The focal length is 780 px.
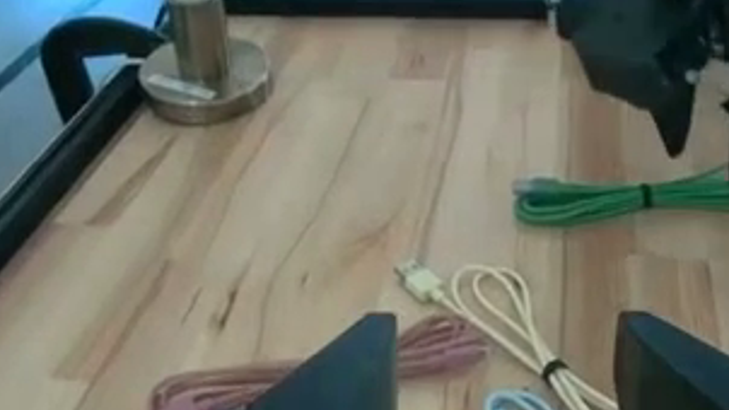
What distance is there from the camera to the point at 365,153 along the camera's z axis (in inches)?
21.10

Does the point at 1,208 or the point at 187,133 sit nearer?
the point at 1,208

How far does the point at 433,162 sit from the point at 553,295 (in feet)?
0.469

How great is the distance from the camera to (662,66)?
0.346m

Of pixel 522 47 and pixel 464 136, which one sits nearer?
pixel 464 136

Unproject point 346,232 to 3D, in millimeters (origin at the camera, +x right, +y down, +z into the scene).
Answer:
(-9, 17, 470)

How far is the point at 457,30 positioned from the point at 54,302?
38.7 cm

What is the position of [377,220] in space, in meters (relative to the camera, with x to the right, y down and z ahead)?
(0.009, 0.010, 0.477)

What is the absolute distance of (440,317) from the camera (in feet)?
1.321

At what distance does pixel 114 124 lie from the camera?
1.933 ft

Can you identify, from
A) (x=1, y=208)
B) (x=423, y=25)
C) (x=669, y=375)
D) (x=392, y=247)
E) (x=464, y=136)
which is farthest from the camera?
(x=423, y=25)

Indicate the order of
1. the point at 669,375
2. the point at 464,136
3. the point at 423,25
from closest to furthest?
1. the point at 669,375
2. the point at 464,136
3. the point at 423,25

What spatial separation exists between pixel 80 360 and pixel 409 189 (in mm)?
212

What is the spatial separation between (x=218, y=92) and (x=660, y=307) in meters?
0.349

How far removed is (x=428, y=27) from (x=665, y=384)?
2.015 feet

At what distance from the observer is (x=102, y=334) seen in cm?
42.7

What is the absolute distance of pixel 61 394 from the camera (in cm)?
39.6

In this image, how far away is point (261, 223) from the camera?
19.20 inches

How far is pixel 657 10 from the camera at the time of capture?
14.32 inches

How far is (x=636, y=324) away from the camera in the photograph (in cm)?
9.9

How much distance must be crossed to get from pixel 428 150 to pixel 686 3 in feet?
0.698

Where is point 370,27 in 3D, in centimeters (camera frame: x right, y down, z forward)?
(0.7, -15.4, 68.4)

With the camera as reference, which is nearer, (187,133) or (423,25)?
(187,133)
